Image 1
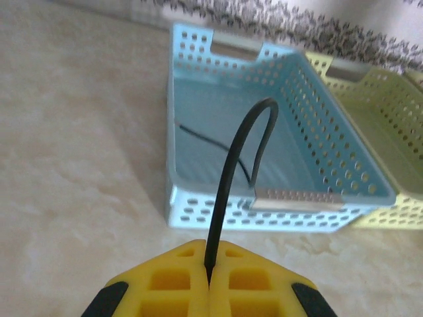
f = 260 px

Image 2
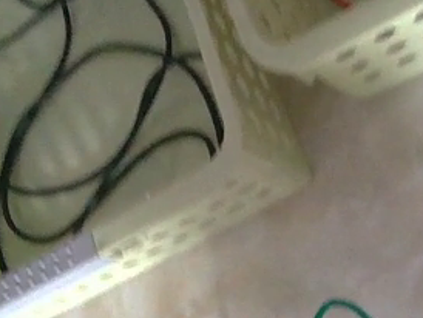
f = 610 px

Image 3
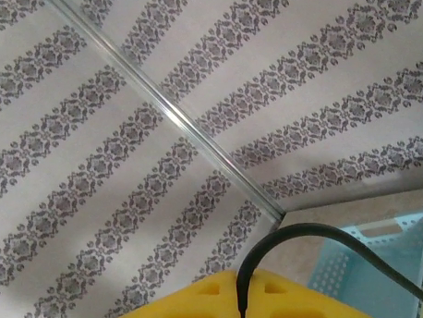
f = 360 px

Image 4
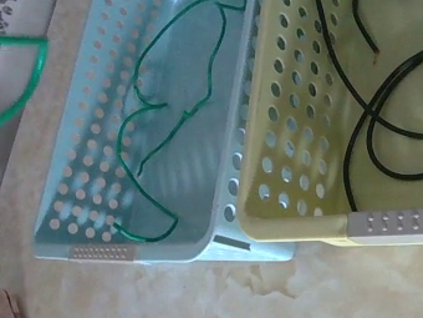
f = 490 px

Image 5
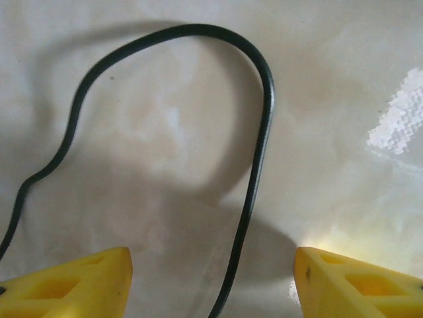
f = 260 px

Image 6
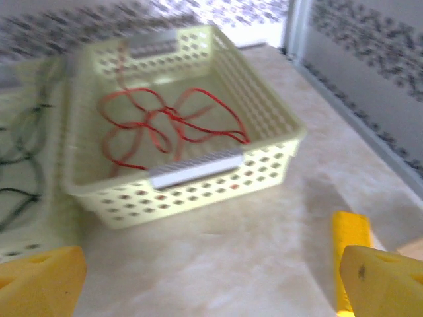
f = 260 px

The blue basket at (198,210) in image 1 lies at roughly 22 cm from the camera.
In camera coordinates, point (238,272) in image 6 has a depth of 23 cm.
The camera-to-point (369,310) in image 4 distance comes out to 26 cm.
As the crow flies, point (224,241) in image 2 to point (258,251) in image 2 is 2 cm.
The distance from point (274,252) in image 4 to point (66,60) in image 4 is 49 cm.
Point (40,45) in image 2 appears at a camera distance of 37 cm.
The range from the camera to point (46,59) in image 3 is 89 cm.
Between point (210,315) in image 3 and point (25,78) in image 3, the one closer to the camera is point (210,315) in image 3.
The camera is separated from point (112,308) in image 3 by 84 cm.
